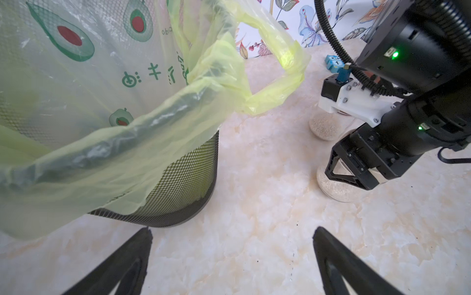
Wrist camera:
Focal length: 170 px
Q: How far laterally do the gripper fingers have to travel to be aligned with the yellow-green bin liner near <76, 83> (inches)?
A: 7.7 inches to the left.
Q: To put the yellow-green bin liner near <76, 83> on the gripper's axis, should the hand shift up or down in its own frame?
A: Up.
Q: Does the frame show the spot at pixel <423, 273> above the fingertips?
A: No.
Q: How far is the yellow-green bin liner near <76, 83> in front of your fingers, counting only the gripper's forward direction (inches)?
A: 6.1 inches.
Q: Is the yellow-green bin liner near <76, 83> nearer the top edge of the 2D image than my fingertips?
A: Yes.
